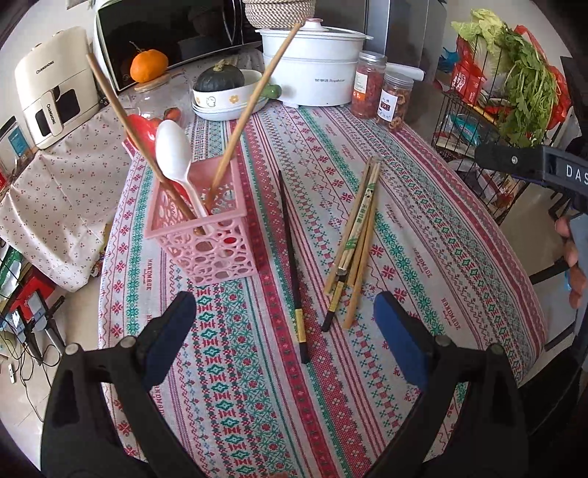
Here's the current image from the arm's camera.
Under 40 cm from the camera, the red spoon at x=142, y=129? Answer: yes
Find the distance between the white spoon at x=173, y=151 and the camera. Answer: roughly 15.9 cm
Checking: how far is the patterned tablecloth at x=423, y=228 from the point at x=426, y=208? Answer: roughly 4.1 cm
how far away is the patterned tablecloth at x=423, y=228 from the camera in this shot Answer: roughly 25.0 cm
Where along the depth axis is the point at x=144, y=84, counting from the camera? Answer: roughly 30.6 cm
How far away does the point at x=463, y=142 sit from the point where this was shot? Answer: roughly 38.4 cm
